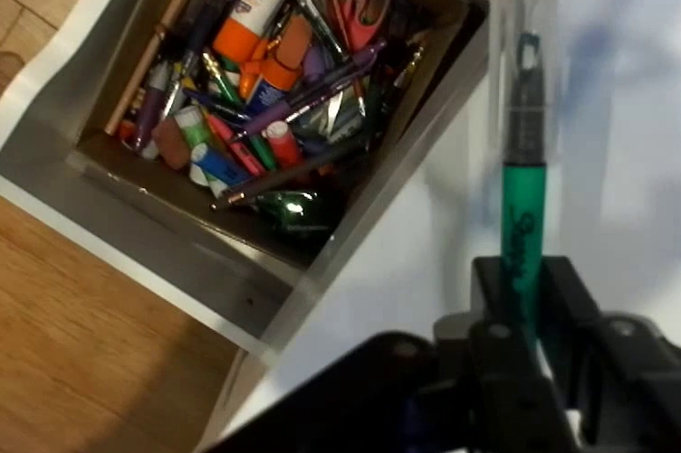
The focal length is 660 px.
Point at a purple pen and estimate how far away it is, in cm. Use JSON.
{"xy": [343, 75], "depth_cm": 50.5}
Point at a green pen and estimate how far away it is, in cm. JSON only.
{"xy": [524, 14], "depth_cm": 15.3}
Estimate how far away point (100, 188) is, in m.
0.558
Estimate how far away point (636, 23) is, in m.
0.196
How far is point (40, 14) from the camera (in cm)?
85.2
